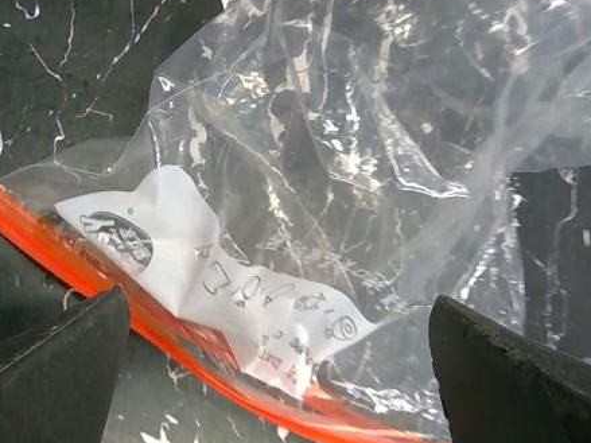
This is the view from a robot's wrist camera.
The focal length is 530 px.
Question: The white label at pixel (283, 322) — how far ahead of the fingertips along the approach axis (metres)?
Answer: 0.025 m

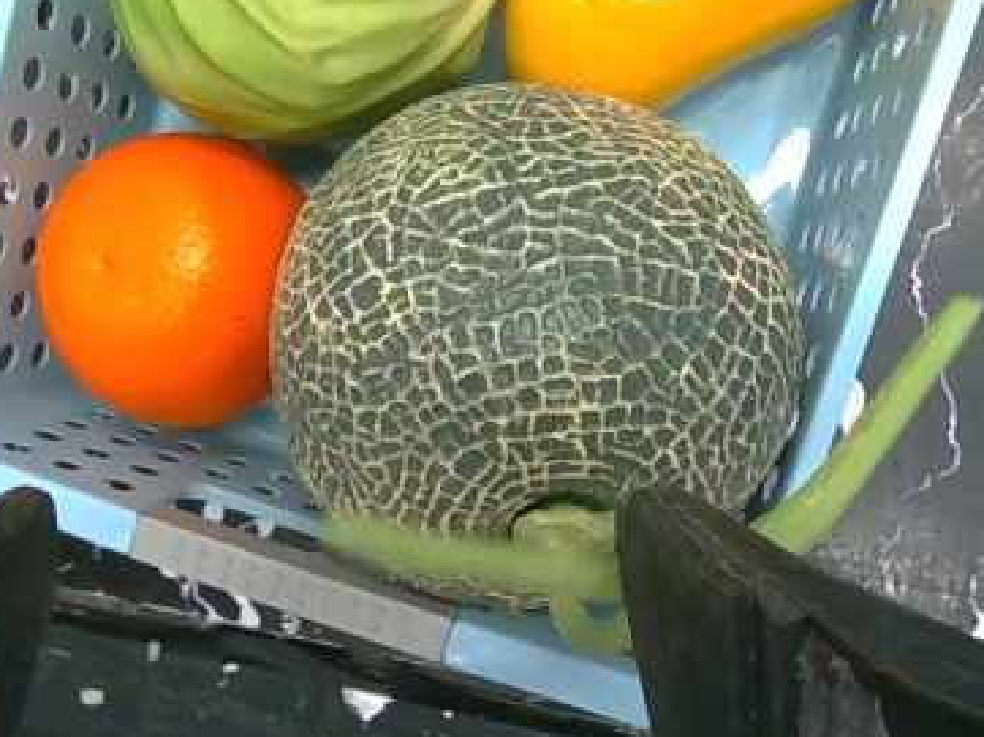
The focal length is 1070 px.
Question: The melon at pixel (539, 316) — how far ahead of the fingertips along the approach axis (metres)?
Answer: 0.053 m

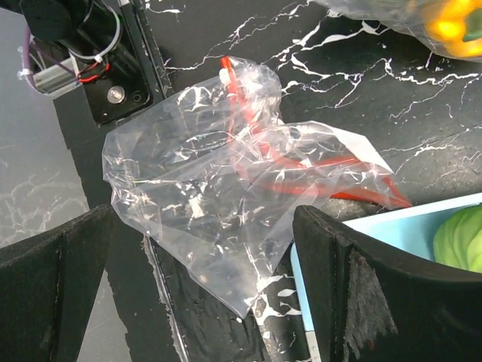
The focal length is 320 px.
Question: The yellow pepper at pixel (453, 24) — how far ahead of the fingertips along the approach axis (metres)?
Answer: 0.154 m

